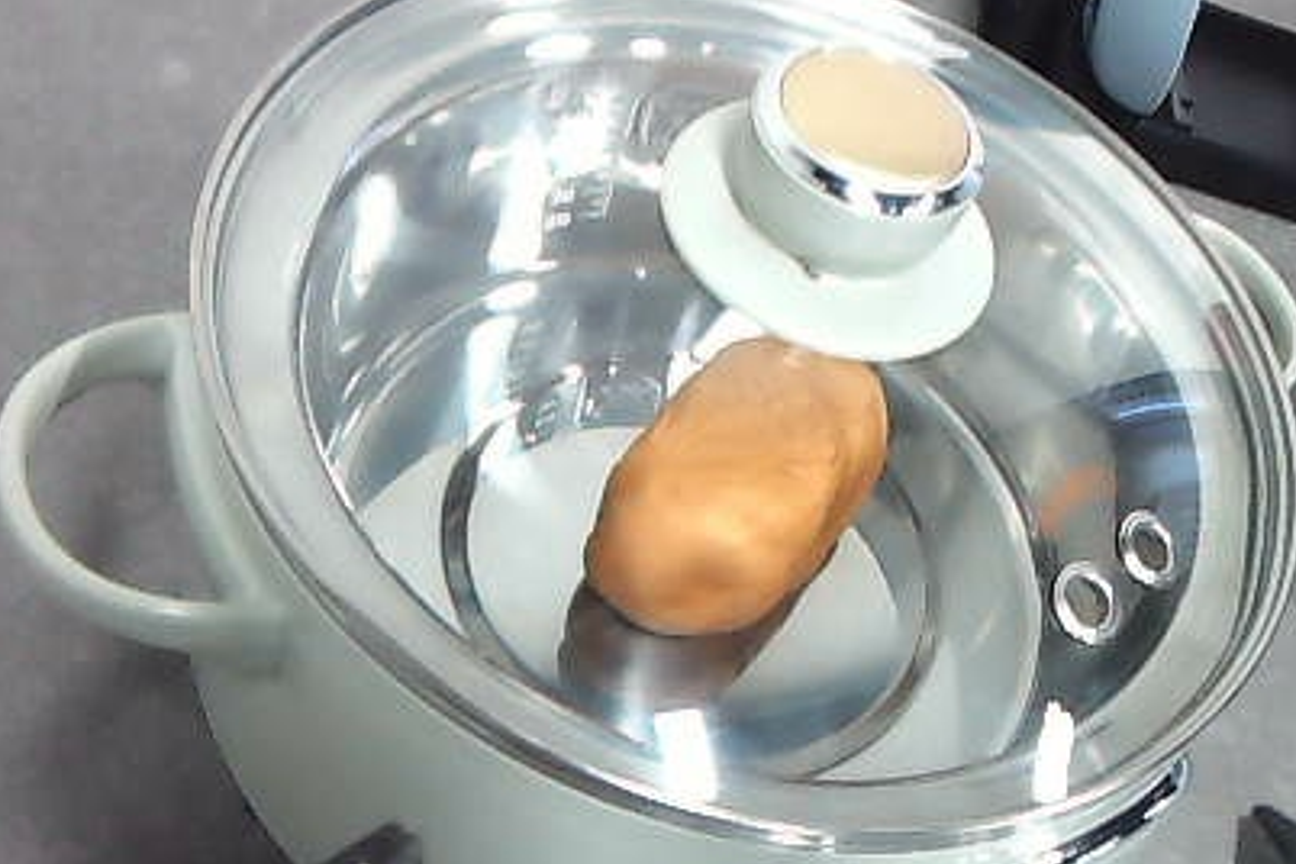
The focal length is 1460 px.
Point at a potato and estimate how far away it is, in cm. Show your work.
Pixel: (733, 498)
Endpoints: (648, 425), (830, 547)
Size in the image = √((830 − 648)² + (547 − 425)²) = 219 px
Physical size ≈ 5.3 cm
Depth = focal length × physical size ÷ size in the image = 1460 × 5.3 ÷ 219 = 35.3 cm
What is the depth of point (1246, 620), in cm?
31.1
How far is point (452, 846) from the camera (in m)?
0.28
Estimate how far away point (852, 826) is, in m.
0.25
